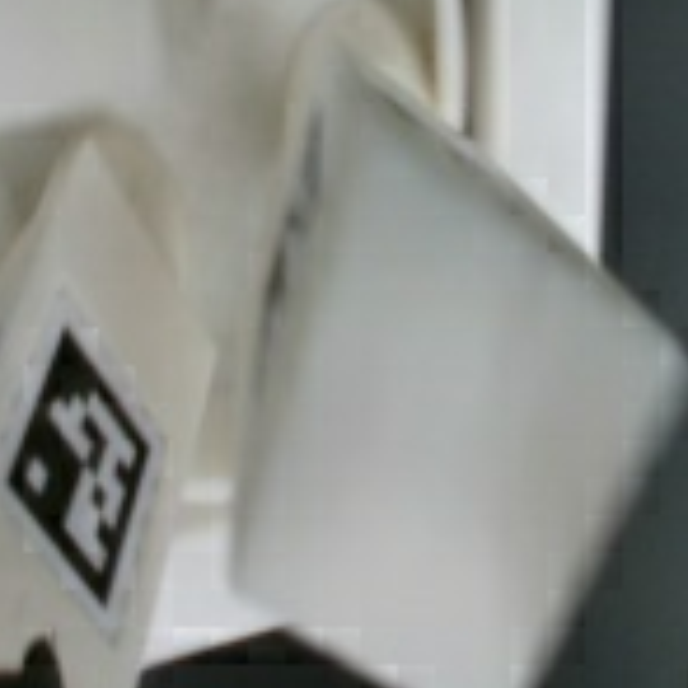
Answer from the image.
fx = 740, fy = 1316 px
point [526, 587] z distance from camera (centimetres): 9
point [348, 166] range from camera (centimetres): 8
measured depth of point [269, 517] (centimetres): 9
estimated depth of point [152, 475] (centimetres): 13
